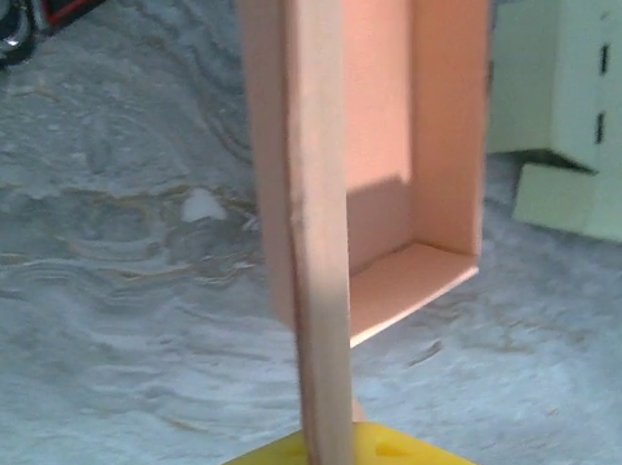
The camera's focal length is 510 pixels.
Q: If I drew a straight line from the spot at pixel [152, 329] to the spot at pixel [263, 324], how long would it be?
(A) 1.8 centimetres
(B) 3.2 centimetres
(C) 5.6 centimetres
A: C
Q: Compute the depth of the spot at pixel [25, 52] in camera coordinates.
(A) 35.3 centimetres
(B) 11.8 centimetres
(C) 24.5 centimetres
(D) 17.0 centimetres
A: C
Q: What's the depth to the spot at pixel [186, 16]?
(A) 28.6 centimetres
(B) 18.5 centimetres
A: A
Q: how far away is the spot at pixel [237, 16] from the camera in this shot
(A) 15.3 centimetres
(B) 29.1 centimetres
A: B
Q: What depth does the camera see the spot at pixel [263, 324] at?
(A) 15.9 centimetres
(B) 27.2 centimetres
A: B
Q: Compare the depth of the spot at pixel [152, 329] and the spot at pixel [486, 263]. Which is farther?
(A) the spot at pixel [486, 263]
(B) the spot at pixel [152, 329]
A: A
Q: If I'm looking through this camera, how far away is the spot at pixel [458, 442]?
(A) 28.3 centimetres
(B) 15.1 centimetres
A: A
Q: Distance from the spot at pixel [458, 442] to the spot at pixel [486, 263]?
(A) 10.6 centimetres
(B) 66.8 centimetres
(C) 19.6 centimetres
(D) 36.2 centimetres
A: A
